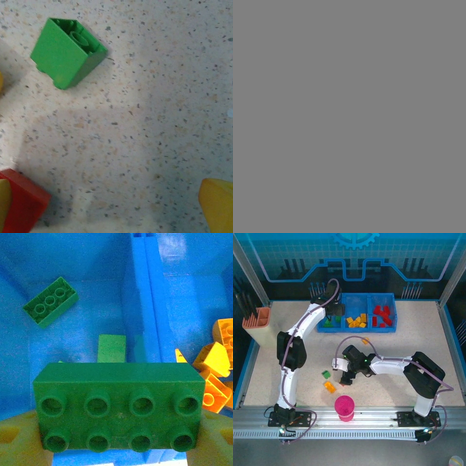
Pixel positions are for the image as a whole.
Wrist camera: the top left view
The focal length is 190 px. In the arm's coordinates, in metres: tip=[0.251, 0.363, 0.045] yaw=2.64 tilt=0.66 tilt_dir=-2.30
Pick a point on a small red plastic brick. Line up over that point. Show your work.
Small red plastic brick: pixel (26, 201)
Going straight down, the gripper lands at: (96, 179)
Gap right in the picture ≈ -0.041 m
Gap up in the picture ≈ -0.009 m
Picture right, in the arm's axes = (cos(yaw), sin(yaw)) = (cos(2.64), sin(2.64)) = (-0.877, 0.481)
Picture up, in the arm's axes = (-sin(yaw), cos(yaw)) = (-0.481, -0.877)
Move = gap right × picture right + gap up × picture up = -0.041 × (-0.877, 0.481) + (-0.009) × (-0.481, -0.877) = (0.040, -0.012) m
Goal = tip + move = (0.251, 0.363) + (0.040, -0.012) = (0.291, 0.351) m
Length of the move = √(0.040² + (-0.012)²) = 0.042 m
Lined up before the move (within 0.02 m)? 0.042 ≥ 0.02, so no
